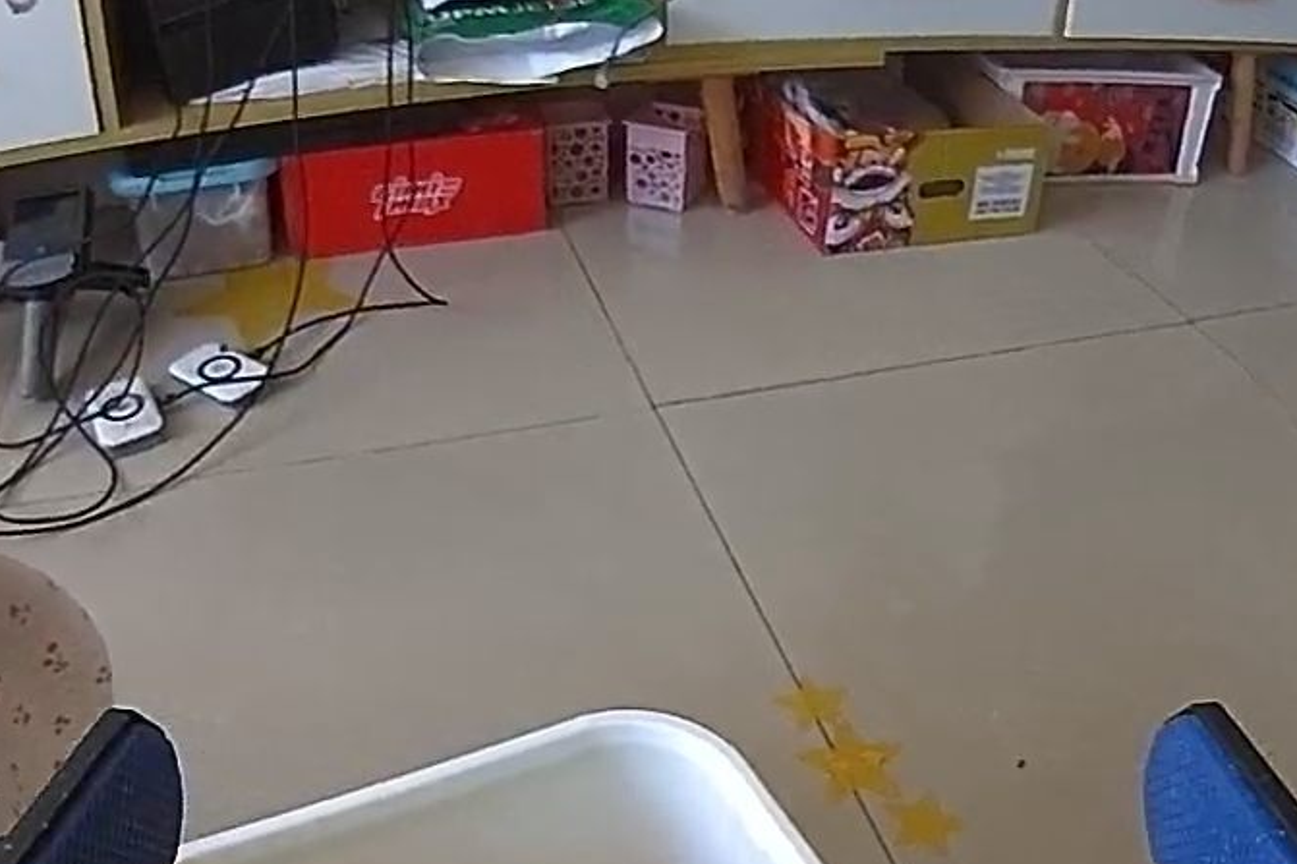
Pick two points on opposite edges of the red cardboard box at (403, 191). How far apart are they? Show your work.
Actual size: about 27.6 cm
Edges: (285, 207), (545, 173)
Size in pixels = sqrt((545 - 285)^2 + (207 - 173)^2) = 262 px
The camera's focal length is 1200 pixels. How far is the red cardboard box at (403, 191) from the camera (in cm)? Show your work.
Distance from the camera = focal length * actual size / size in pixels = 1200 * 27.6 / 262 = 126.4 cm
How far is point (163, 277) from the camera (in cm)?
113.4
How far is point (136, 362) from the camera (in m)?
1.018
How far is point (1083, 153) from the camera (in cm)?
140.7
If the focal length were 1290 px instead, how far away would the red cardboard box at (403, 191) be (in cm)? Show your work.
Distance from the camera = focal length * actual size / size in pixels = 1290 * 27.6 / 262 = 135.9 cm
